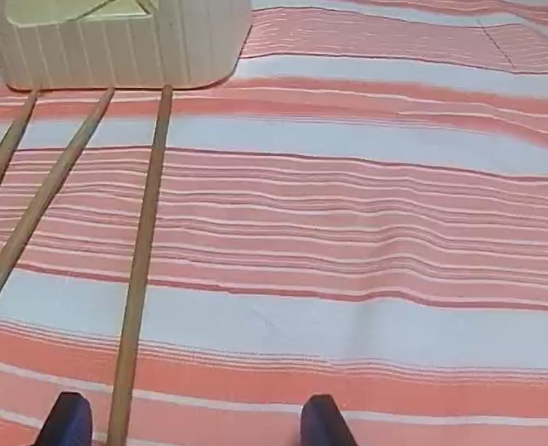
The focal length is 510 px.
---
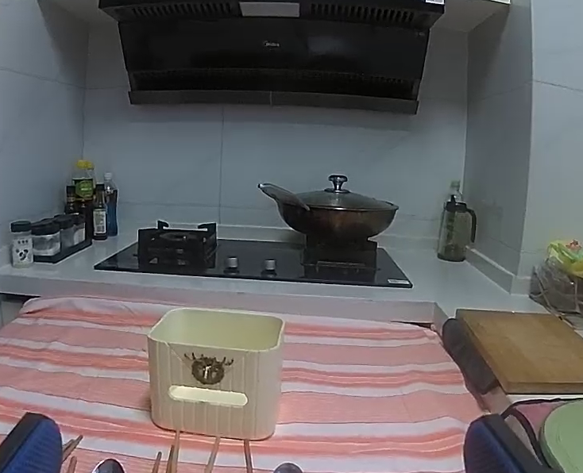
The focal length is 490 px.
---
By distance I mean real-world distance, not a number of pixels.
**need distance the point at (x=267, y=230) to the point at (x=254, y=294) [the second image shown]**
Roughly 59.1 cm

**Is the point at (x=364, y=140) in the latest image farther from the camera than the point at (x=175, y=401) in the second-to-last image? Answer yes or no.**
Yes

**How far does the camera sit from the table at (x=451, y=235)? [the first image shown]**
Roughly 20.6 cm

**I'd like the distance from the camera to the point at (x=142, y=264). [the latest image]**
Roughly 115.0 cm

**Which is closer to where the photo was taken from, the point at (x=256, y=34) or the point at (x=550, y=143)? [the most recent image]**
The point at (x=550, y=143)

